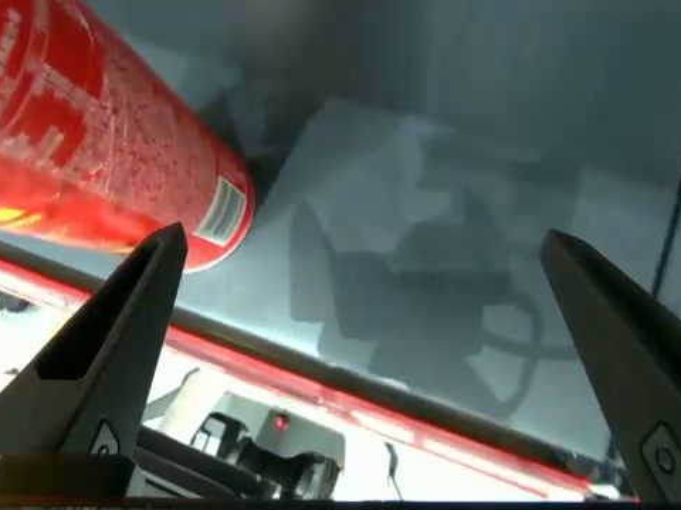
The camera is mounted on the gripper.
how far is point (256, 129) from point (409, 241) in real life
Answer in metres. Roughly is fine. Approx. 0.10 metres
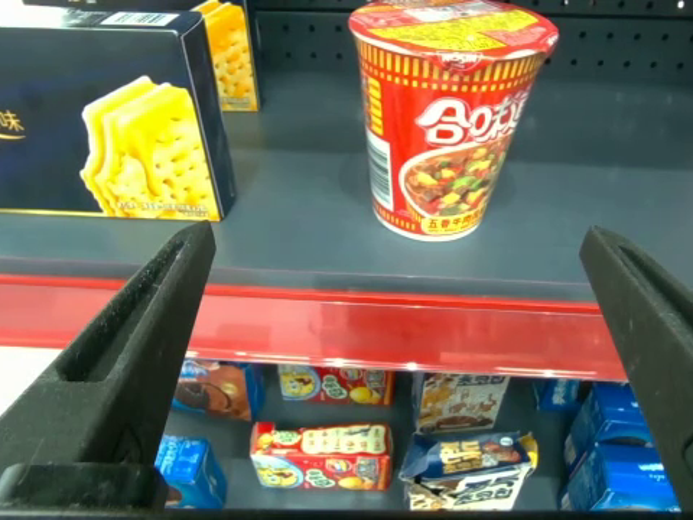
how far is point (585, 442) from point (579, 304) in real life
Answer in metres. Roughly is fine. Approx. 0.39 metres
